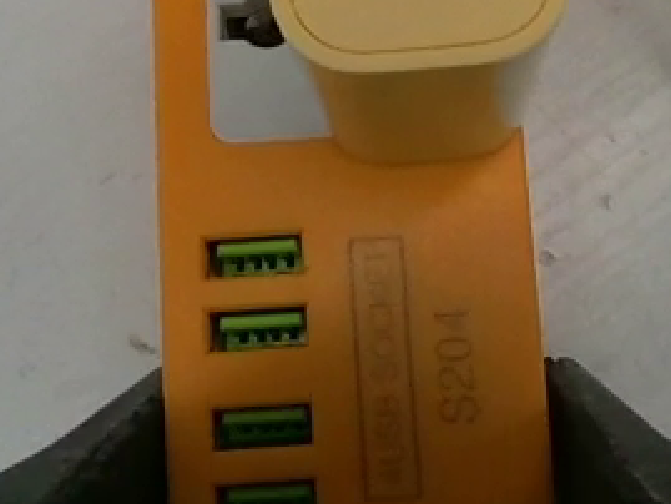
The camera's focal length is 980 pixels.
### Tell me if point (644, 18) is farther away than point (275, 245). Answer in JSON.
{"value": true}

### Roughly how much farther back than point (323, 485) is point (31, 395)? Answer in cm. Answer in JSON.
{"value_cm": 3.5}

### Estimate depth: point (333, 275). Answer in cm. Answer in JSON.
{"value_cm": 12.4}

### Estimate the distance from the camera to point (325, 457). Answer in cm. Answer in JSON.
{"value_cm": 12.3}

### Would you say point (370, 248) sits under 30 cm away from the camera? Answer in JSON.
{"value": true}

### Find the distance between point (323, 485) and point (325, 457). Answer in cm. Answer in JSON.
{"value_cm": 0.3}

